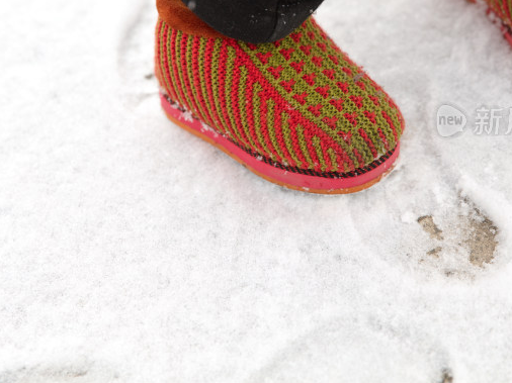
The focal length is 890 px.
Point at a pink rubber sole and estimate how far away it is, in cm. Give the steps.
Position in the image: (276, 171)
Edges: (163, 110), (367, 187)
Size in the image = sqrt((367 - 163)^2 + (187 - 110)^2) = 218 px
Actual size ≈ 12.6 cm
Depth = focal length * actual size / size in the image = 890 * 12.6 / 218 = 51.4 cm
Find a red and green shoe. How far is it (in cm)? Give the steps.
Position in the image: (276, 102)
Edges: (155, 43), (396, 159)
Size in the image = sqrt((396 - 155)^2 + (159 - 43)^2) = 267 px
Actual size ≈ 14.9 cm
Depth = focal length * actual size / size in the image = 890 * 14.9 / 267 = 49.7 cm
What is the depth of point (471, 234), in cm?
49.1
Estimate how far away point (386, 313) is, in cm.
46.5
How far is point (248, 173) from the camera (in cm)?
52.6
